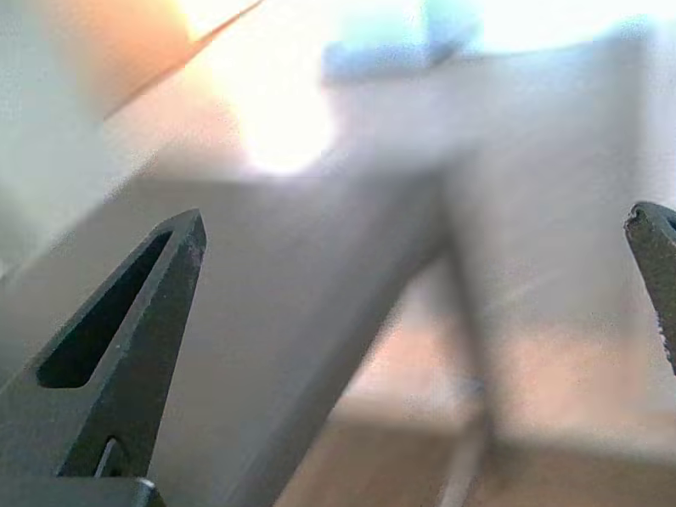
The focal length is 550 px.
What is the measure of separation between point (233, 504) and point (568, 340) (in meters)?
0.859

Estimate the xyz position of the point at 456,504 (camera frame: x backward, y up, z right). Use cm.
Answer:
(-82.3, -37.9, 18.1)

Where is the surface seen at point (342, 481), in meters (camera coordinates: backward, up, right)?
(-0.908, -0.374, 0.010)

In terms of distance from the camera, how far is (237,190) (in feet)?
1.795

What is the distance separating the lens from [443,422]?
93.8cm

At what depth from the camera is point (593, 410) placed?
87.3cm

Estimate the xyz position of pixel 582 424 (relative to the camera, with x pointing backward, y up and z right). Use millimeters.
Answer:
(-860, -276, 396)

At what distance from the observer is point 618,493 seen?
765mm

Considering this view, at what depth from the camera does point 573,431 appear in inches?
33.76

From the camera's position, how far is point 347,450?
3.115ft

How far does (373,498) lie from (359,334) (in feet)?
1.948

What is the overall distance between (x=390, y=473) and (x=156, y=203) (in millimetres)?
583

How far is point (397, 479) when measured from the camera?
878 millimetres

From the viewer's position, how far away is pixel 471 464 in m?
0.863

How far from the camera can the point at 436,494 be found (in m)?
0.842
